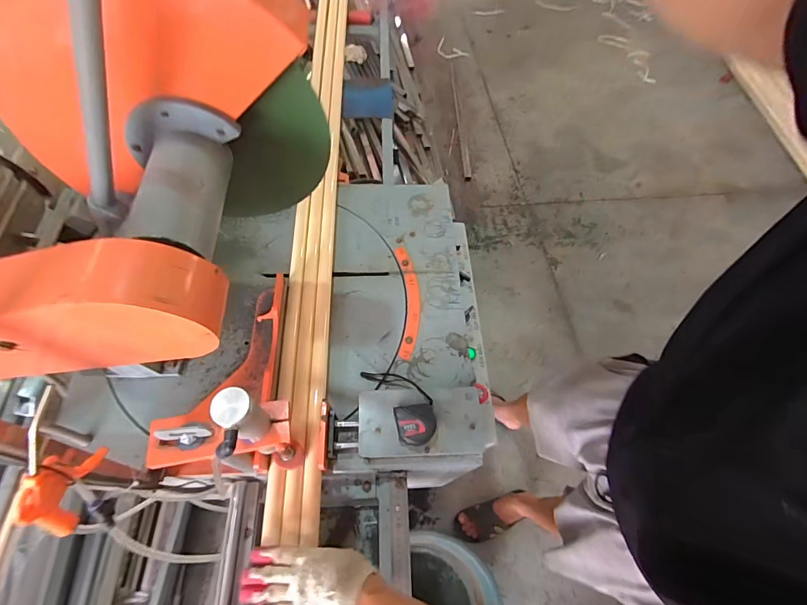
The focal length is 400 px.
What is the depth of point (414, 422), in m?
0.604
